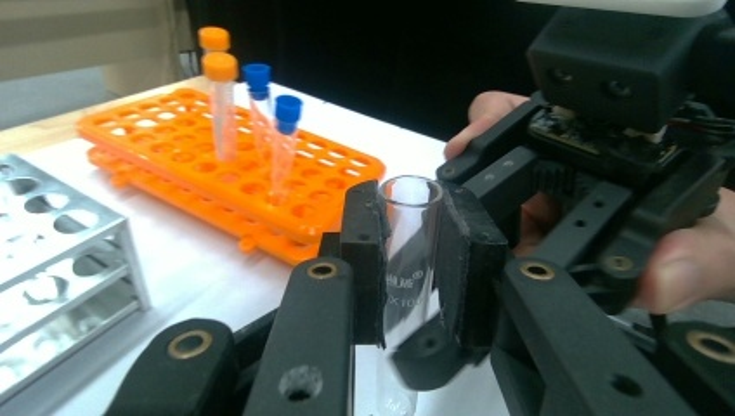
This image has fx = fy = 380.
The orange cap @ column 217, row 61 is approximately 0.8 inches in width.
